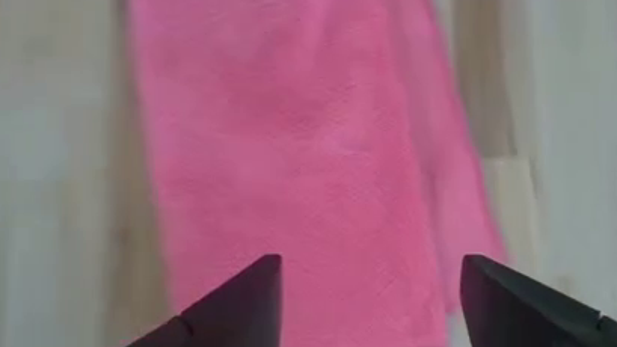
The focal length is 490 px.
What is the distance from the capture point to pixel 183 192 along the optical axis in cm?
23.3

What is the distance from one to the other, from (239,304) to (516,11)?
0.251 m

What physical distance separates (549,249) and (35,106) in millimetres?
263

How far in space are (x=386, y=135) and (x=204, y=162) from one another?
9.0 cm

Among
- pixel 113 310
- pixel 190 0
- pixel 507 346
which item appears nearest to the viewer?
pixel 507 346

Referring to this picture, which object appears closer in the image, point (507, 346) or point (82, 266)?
point (507, 346)

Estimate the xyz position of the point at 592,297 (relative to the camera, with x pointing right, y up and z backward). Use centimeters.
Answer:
(14.5, -6.4, -24.3)

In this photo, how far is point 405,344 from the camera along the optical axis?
0.232 m

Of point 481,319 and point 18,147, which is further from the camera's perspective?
point 18,147

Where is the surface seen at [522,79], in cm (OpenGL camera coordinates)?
(11.5, 5.0, -26.0)

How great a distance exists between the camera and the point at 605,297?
0.798 ft

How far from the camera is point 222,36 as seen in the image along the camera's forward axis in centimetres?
24.3

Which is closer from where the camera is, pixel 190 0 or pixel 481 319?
pixel 481 319

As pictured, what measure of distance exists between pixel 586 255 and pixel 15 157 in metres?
0.285

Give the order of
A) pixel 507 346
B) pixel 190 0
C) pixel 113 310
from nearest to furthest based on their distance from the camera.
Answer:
pixel 507 346 < pixel 113 310 < pixel 190 0

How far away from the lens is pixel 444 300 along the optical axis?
237 millimetres

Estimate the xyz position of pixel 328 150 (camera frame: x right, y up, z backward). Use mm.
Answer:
(10, 11, -237)

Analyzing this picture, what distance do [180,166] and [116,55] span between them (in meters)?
0.065

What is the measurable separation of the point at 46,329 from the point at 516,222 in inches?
9.08

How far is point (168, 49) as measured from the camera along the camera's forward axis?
0.244 m

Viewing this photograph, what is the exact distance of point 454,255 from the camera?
24.1cm

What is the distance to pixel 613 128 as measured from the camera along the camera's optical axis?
0.259m

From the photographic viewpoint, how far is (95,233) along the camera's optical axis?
9.09 inches
